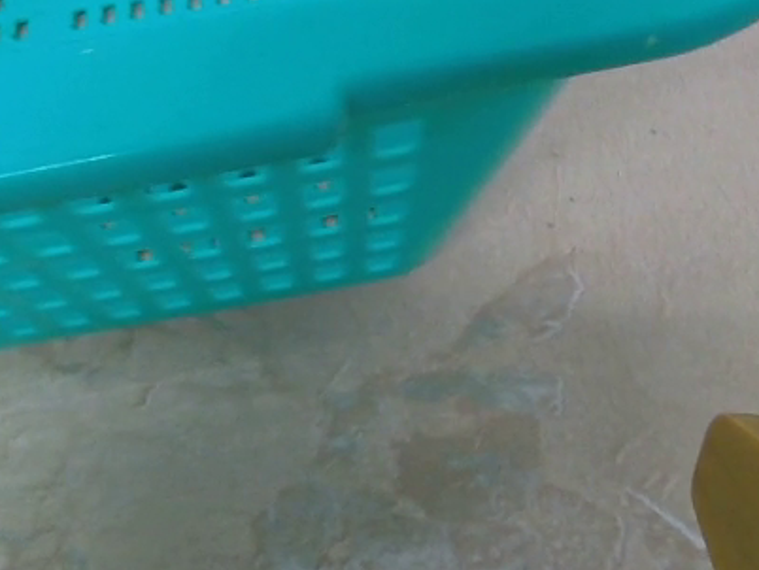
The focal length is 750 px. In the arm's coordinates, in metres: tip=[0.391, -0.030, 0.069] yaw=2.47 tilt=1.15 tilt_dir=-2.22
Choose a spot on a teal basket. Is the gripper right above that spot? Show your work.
Teal basket: at (178, 51)
Spot straight below the gripper: (339, 553)
Error right in the image ~ -0.009 m
Error up in the image ~ 0.018 m
Image right, in the arm's axes = (cos(yaw), sin(yaw)) = (cos(2.47), sin(2.47)) = (-0.783, 0.622)
Image up, in the arm's axes = (-sin(yaw), cos(yaw)) = (-0.622, -0.783)
Move = error right * image right + error up * image up = -0.009 * (-0.783, 0.622) + 0.018 * (-0.622, -0.783) = (-0.004, -0.020) m
Goal = tip + move = (0.391, -0.030) + (-0.004, -0.020) = (0.387, -0.050) m
Distance to move = sqrt((-0.004)**2 + (-0.020)**2) = 0.02040 m
Lined up (within 0.02 m)? 0.02040 >= 0.02, so no
